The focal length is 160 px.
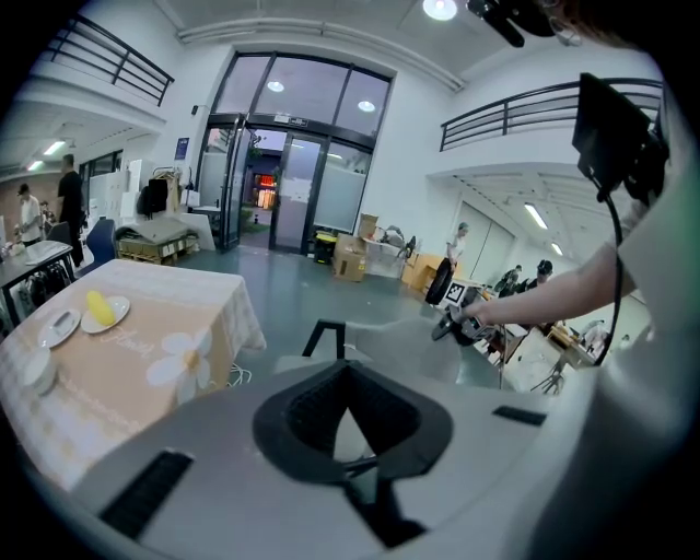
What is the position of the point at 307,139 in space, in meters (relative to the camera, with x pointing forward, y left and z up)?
(2.593, 0.770, 2.714)

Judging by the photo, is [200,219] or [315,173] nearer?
[200,219]

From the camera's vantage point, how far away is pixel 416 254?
3.048 meters

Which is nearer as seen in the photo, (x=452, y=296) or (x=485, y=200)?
(x=452, y=296)

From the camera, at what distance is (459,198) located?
3279mm

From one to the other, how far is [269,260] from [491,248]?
20.632 ft

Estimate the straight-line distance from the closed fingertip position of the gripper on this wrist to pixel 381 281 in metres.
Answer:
3.144

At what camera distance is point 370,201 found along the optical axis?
3.059 meters

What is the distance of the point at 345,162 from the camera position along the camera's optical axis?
2.914 metres

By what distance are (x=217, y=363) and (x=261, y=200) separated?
4509 millimetres

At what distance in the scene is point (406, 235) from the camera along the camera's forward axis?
341.7 cm

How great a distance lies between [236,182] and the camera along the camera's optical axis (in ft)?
7.943

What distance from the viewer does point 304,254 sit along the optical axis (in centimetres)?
347.9

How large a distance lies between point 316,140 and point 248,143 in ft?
4.346

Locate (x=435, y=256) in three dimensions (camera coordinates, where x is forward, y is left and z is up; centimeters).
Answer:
(328.0, -188.8, 48.9)

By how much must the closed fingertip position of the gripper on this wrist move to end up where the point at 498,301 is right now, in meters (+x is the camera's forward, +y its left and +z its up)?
(0.222, -0.374, -0.003)

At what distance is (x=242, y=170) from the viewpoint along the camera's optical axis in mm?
2495

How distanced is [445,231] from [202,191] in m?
5.485

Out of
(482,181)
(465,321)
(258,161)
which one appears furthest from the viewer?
(258,161)

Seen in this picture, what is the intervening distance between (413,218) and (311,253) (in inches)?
92.45

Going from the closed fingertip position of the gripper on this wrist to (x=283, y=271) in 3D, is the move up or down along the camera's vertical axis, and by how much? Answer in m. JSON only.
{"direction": "up", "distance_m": 0.173}

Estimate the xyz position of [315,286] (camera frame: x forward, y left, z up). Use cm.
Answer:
(236.0, 46.5, -9.8)

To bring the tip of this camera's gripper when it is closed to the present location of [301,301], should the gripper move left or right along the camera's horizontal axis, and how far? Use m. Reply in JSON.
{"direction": "left", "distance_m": 0.557}

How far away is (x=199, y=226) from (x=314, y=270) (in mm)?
2227

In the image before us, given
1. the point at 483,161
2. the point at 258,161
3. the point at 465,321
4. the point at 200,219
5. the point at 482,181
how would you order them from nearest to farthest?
1. the point at 465,321
2. the point at 483,161
3. the point at 200,219
4. the point at 482,181
5. the point at 258,161

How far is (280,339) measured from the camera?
1288 millimetres

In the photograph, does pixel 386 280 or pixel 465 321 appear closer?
pixel 465 321
